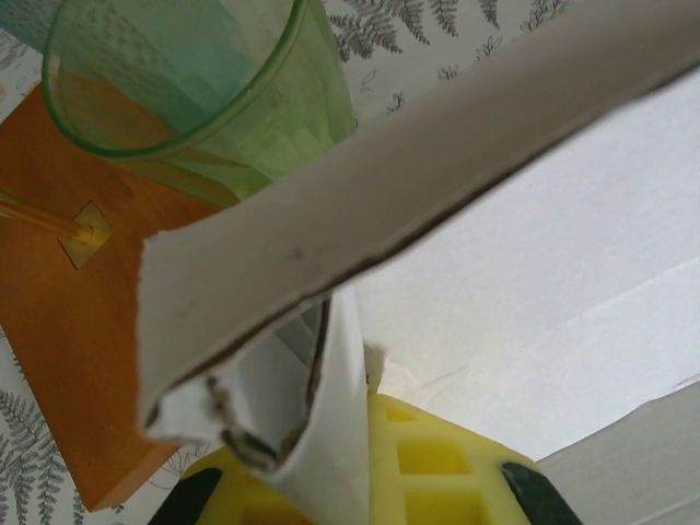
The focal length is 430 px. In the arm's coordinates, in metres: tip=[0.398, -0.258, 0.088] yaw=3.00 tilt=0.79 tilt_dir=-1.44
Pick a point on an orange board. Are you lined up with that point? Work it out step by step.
Orange board: at (66, 328)
Where the gripper would land if lowered vertically: (404, 411)
Error right in the picture ≈ -0.151 m
Error up in the picture ≈ 0.035 m
Picture right, in the arm's axes = (cos(yaw), sin(yaw)) = (cos(3.00), sin(3.00)) = (-0.990, 0.141)
Picture up, in the arm's axes = (-sin(yaw), cos(yaw)) = (-0.141, -0.990)
Move = error right × picture right + error up × picture up = -0.151 × (-0.990, 0.141) + 0.035 × (-0.141, -0.990) = (0.145, -0.056) m
New position = tip + move = (0.398, -0.258) + (0.145, -0.056) = (0.543, -0.314) m
Distance to move = √(0.145² + (-0.056)²) = 0.155 m
Lined up (within 0.02 m)? 0.155 ≥ 0.02, so no
